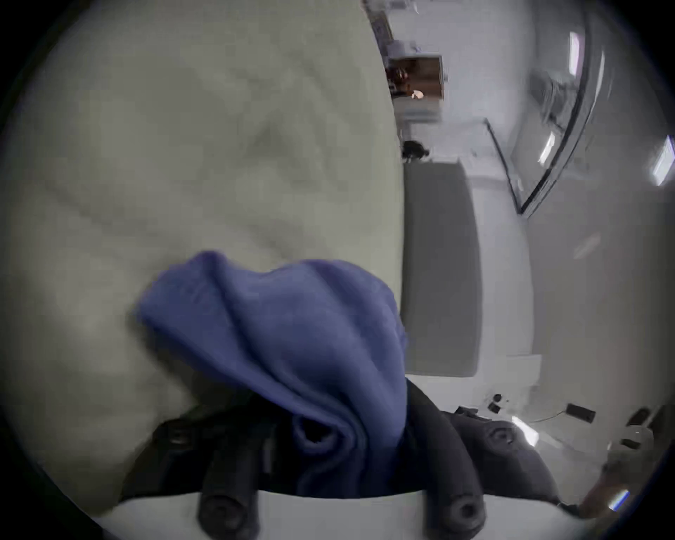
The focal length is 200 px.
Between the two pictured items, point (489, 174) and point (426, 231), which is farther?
point (489, 174)

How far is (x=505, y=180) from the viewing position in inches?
178.04

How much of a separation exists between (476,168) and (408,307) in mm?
6563

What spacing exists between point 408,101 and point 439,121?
121.4 centimetres

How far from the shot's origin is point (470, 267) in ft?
3.302

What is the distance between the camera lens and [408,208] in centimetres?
123.3

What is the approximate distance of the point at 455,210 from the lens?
1125 millimetres

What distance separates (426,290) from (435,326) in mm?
210

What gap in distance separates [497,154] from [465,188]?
6.720m

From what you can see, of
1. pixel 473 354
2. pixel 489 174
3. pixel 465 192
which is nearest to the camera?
pixel 473 354

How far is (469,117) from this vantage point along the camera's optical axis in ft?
14.563

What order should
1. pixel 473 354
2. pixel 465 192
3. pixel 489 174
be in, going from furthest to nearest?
pixel 489 174 > pixel 465 192 > pixel 473 354

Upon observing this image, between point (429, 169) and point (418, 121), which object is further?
point (418, 121)

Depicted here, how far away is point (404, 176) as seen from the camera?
1.320 metres

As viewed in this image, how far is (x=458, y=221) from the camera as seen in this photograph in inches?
43.22

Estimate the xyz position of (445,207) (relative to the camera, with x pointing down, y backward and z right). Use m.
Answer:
(-0.416, -1.151, 0.709)

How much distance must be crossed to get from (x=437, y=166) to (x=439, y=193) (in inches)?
10.52

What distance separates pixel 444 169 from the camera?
123.5 cm

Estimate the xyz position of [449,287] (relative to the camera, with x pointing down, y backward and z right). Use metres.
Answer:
(0.092, -1.021, 0.630)

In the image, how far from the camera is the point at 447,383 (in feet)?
12.245

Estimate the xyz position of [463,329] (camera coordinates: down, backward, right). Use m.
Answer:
(0.323, -0.931, 0.693)

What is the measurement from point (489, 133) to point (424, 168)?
6.958 m

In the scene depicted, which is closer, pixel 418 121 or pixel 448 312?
pixel 448 312
